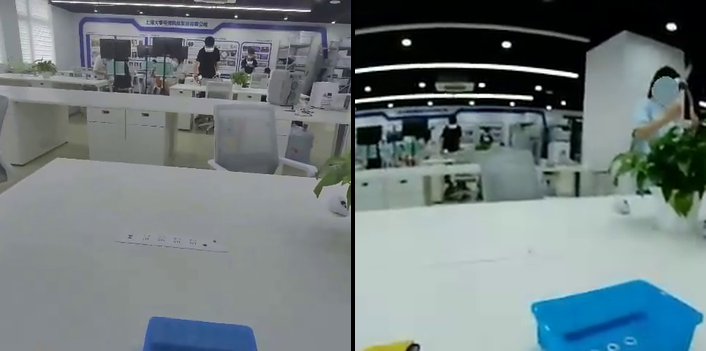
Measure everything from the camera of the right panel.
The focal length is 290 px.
Camera distance of the blue container at x=616, y=332 (mm)? No need to be exact. Answer in JSON.

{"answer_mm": 306}

Distance of the white table at x=457, y=291 from the lens (mm)? No need to be exact. Answer in JSON.

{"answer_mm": 433}

How far back from the lens is point x=378, y=82 (mm)? No need to be exact. Answer in JSON.

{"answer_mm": 4964}

Is the gap between the camera and point x=540, y=290 smaller than 1000 mm? Answer in JSON.

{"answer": true}

What is the depth value of point x=408, y=197 (mm)? No need to be exact. Answer in JSON.

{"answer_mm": 2517}

For this image, determine the depth of point x=466, y=71. [mm] No need to be exact. Answer in JSON.

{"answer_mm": 4961}

depth from camera for point x=680, y=215
[mm] No need to be exact. Answer in JSON.

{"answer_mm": 695}

